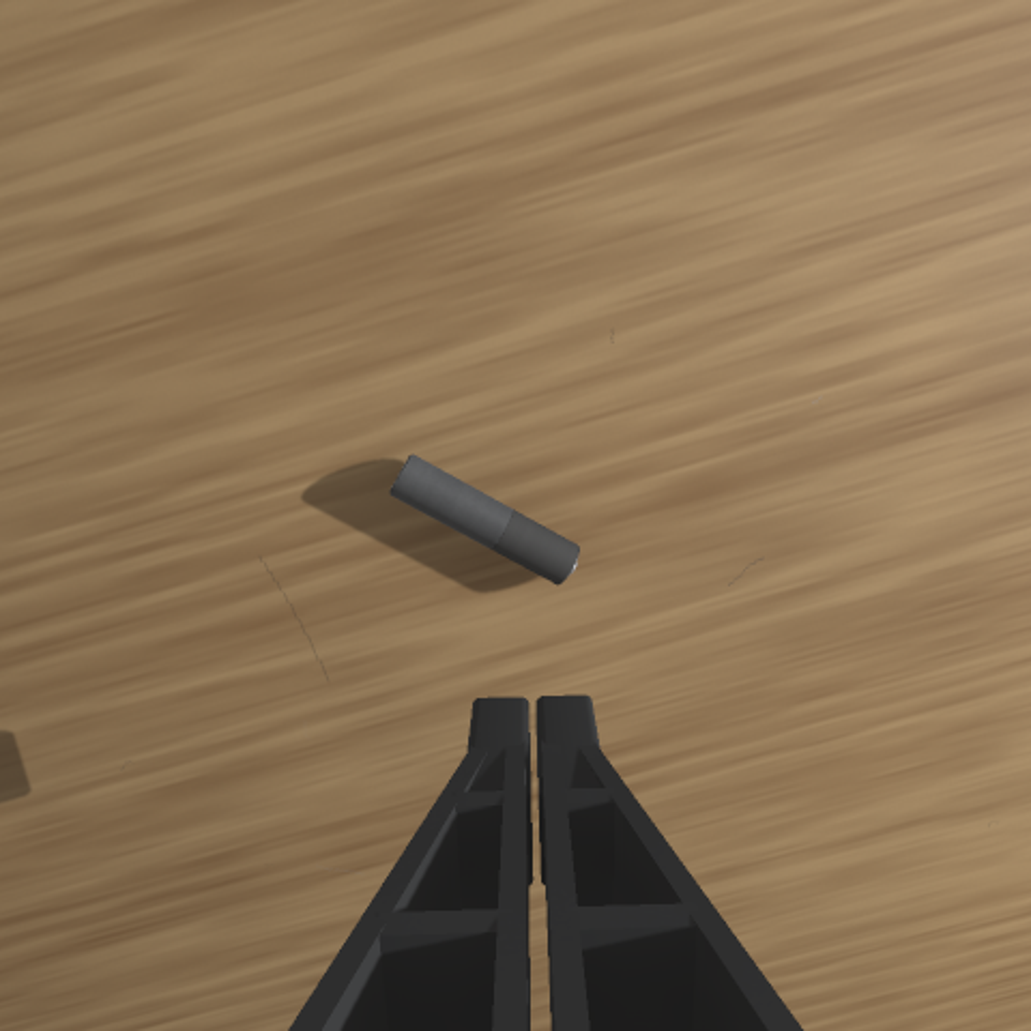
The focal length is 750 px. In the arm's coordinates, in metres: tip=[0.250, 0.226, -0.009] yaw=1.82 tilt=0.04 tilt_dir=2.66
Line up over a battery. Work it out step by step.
Battery: pixel (486, 520)
Spot straight below the gripper: (524, 612)
Gap right in the image ≈ -0.008 m
Gap up in the image ≈ 0.027 m
Image right, in the arm's axes = (cos(yaw), sin(yaw)) = (cos(1.82), sin(1.82)) = (-0.247, 0.969)
Image up, in the arm's axes = (-sin(yaw), cos(yaw)) = (-0.969, -0.247)
Move = gap right · image right + gap up · image up = -0.008 · (-0.247, 0.969) + 0.027 · (-0.969, -0.247) = (-0.024, -0.014) m
Goal = tip + move = (0.250, 0.226) + (-0.024, -0.014) = (0.226, 0.212) m
Distance to move = √((-0.024)² + (-0.014)²) = 0.028 m
Lined up before moving (within 0.02 m)? 0.028 ≥ 0.02, so no
